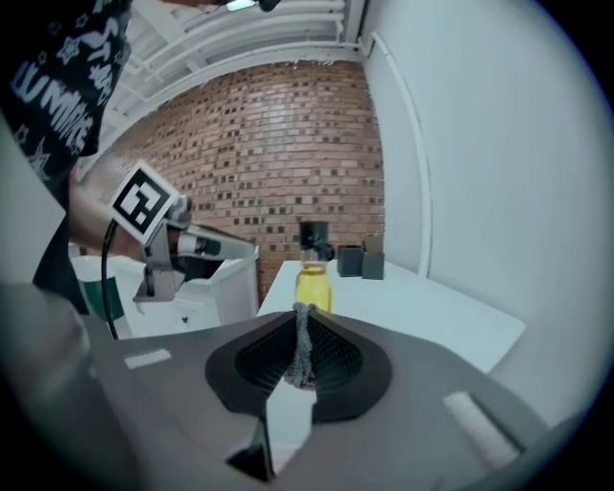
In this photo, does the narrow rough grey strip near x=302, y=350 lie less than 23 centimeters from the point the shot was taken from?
yes
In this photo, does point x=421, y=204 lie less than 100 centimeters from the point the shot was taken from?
yes
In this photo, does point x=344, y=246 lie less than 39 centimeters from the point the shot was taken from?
no
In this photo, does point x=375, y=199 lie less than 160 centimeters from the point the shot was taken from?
yes
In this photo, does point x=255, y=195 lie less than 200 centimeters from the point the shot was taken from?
yes
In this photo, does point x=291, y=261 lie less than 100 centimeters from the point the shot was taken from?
yes
